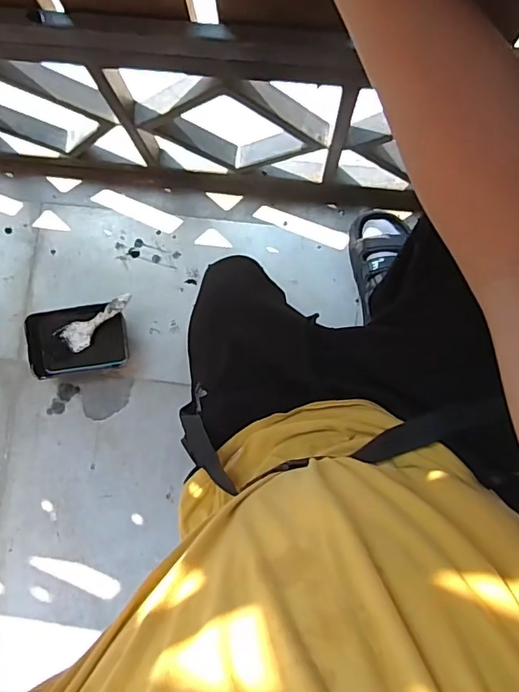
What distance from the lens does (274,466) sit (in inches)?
20.21

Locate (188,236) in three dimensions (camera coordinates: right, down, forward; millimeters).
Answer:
(-130, -201, 925)

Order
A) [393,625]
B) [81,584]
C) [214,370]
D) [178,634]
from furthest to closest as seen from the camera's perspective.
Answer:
1. [81,584]
2. [214,370]
3. [178,634]
4. [393,625]

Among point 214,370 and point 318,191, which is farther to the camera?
point 318,191

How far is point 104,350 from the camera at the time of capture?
90.4 centimetres

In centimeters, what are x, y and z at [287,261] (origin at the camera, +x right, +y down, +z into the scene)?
(5.0, -15.3, 91.3)

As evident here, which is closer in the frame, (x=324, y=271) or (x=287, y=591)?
(x=287, y=591)

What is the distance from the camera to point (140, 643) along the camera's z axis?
0.809ft

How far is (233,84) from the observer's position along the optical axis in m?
0.607

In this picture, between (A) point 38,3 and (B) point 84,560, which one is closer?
(A) point 38,3

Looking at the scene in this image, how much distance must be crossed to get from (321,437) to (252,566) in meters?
0.262

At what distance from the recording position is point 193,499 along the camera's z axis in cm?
60.3

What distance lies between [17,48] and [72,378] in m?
0.537

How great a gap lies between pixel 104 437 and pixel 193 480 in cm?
37.1

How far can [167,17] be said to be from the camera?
51.3 cm

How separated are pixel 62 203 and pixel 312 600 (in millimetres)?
898

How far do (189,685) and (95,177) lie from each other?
92.3 cm

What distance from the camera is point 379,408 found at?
1.674 feet

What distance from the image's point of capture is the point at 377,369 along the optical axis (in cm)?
53.9

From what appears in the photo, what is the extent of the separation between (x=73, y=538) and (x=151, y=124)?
718 millimetres

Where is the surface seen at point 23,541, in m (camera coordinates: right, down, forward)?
(-0.432, 0.357, 0.924)

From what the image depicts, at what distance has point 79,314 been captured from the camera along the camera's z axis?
92.2cm

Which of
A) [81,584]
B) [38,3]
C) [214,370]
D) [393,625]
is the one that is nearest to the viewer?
[393,625]
